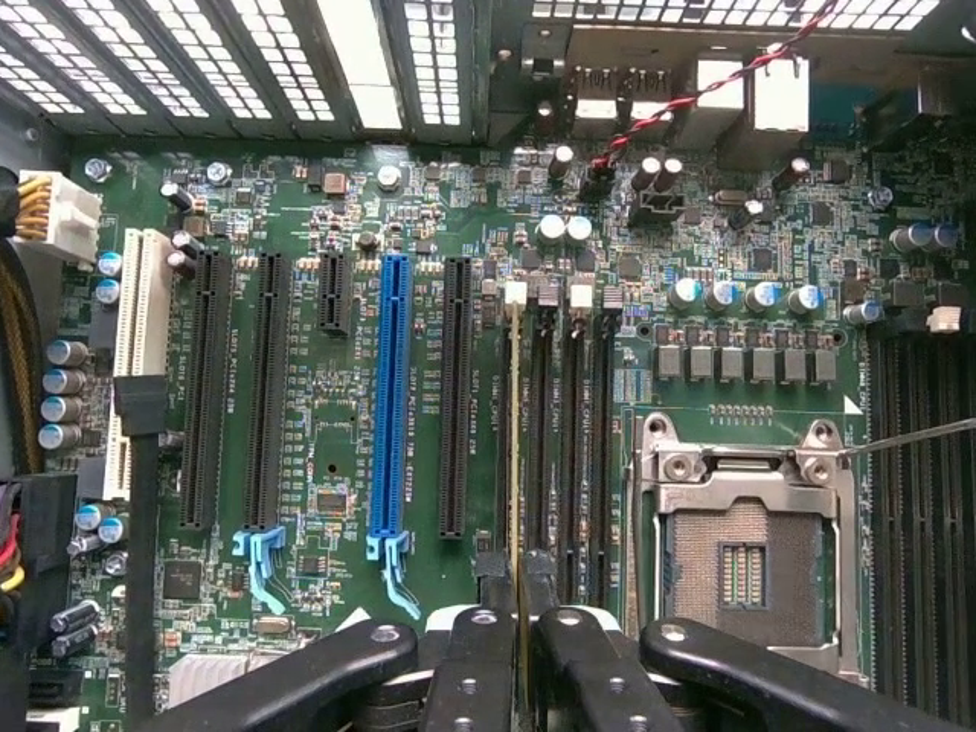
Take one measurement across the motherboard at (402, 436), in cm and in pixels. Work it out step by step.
Physical size ≈ 26.9 cm
Endpoints: (47, 435), (867, 438)
Apparent size = √((867 - 47)² + (438 - 435)²) = 820 px
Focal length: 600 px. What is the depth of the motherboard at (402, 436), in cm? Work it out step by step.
Distance from the camera = focal length × physical size / apparent size = 600 × 26.9 / 820 = 19.7 cm
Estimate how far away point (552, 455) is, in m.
0.197
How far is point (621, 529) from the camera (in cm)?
19.6
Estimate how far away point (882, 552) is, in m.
0.195
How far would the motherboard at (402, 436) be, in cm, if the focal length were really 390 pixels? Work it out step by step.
Distance from the camera = focal length × physical size / apparent size = 390 × 26.9 / 820 = 12.8 cm
